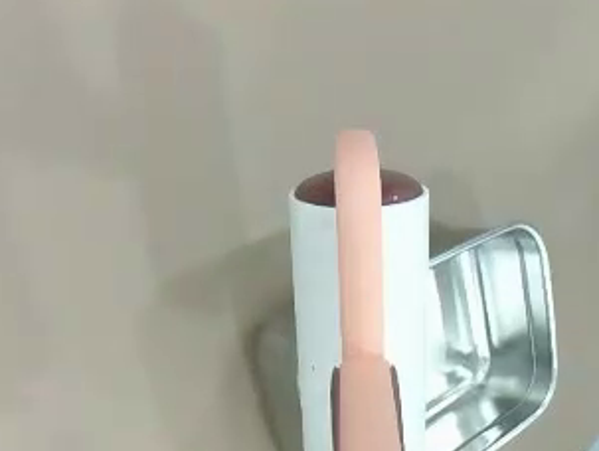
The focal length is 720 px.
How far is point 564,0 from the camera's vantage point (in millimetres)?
499

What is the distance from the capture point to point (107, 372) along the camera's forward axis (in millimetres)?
321

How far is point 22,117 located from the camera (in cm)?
29.4

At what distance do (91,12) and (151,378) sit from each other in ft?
0.57

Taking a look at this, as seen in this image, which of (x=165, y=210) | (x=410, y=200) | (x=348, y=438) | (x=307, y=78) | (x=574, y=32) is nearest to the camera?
(x=348, y=438)

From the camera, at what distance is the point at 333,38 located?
1.257ft

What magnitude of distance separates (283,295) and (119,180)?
107 millimetres

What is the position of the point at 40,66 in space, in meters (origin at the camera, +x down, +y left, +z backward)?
(-0.071, 0.113, -0.297)

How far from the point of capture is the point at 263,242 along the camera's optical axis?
36.7 centimetres

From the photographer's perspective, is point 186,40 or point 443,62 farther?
point 443,62

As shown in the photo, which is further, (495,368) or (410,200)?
(495,368)

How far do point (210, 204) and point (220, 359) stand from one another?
7.7 cm

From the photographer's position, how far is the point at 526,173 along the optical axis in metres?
0.48

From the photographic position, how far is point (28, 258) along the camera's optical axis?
0.980ft

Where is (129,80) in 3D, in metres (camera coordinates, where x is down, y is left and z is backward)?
(-0.067, 0.078, -0.321)

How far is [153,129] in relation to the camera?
32.9 cm

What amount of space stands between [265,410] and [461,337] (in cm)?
15.1

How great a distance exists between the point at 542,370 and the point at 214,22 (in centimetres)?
28.6

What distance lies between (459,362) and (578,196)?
0.17m

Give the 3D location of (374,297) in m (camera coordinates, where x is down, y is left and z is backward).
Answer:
(0.017, -0.018, -0.174)

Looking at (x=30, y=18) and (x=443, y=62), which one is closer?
(x=30, y=18)

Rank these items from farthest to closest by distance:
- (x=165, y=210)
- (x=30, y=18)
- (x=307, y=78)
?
(x=307, y=78)
(x=165, y=210)
(x=30, y=18)

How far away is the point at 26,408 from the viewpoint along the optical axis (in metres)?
0.30
